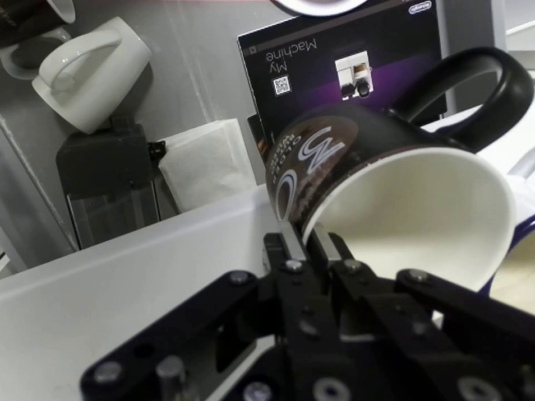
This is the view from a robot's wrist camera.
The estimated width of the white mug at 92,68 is 4 in.
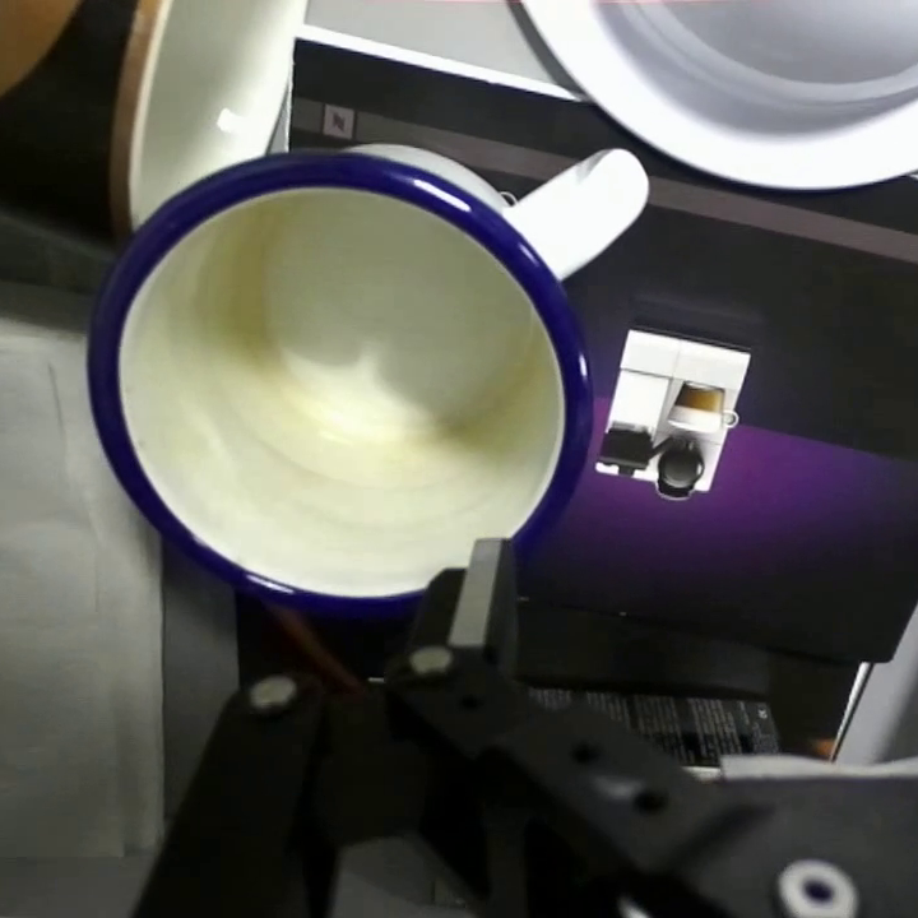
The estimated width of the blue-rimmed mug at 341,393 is 3 in.
